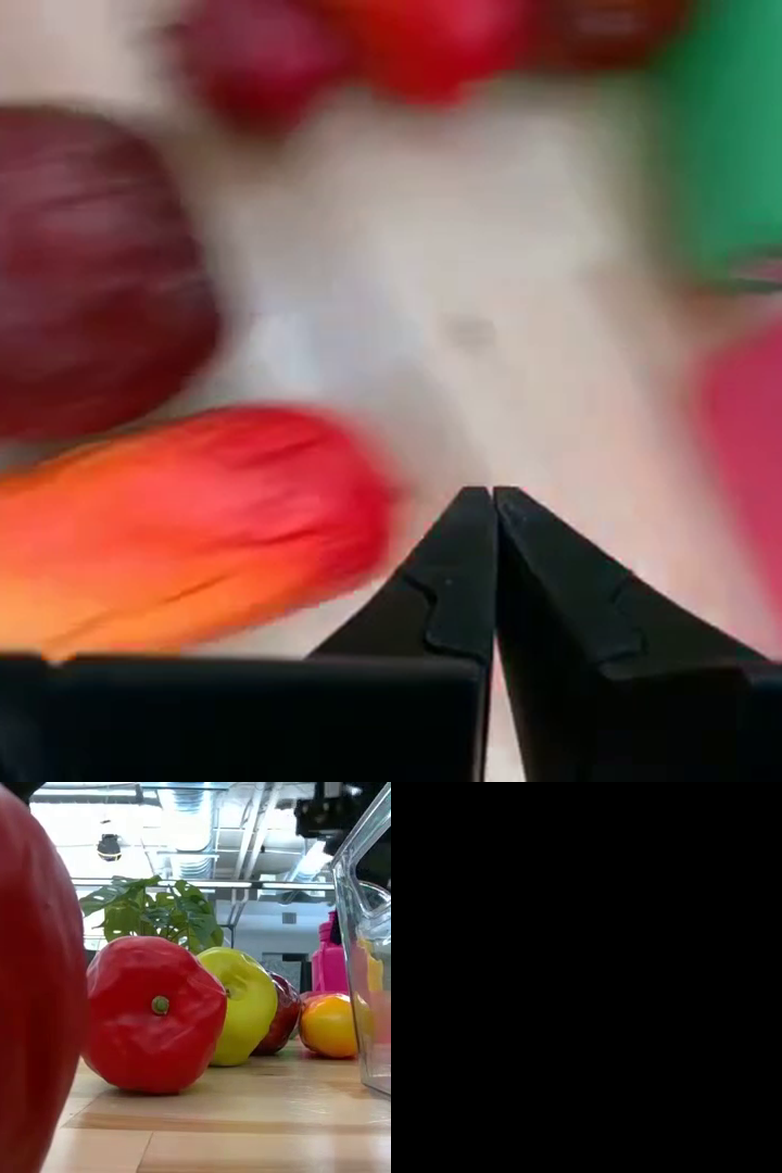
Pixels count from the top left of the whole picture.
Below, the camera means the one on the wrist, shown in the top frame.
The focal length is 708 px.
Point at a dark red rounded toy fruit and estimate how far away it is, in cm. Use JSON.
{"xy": [0, 269], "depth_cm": 12.7}
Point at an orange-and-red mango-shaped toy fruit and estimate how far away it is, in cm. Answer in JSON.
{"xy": [122, 533], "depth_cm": 14.4}
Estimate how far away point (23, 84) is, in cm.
20.1
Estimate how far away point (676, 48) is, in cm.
24.9
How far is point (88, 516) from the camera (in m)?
0.143
